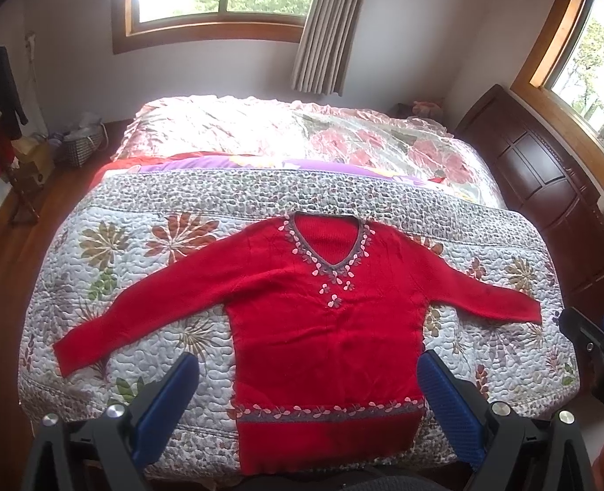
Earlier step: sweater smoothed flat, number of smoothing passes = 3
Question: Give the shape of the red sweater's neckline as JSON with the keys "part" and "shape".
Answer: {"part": "neckline", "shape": "V"}

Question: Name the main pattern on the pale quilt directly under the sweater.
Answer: Flowers and leaves

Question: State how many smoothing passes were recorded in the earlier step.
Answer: 3 passes

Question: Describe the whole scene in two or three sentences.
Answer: A red long-sleeved sweater is spread out on a bed in a bedroom with wood-framed windows. The bed has a pale patterned quilt, with pink floral bedding further back and a dark wooden headboard on the right. Dark gripper parts with blue pads reach in from the bottom of the view.

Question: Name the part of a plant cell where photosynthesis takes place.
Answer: The chloroplast

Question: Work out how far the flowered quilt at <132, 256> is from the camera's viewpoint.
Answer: 53.9 cm.

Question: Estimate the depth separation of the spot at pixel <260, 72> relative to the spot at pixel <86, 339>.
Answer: 131.3 cm behind.

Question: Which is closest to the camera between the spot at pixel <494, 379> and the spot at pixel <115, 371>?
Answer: The spot at pixel <115, 371> is nearer.

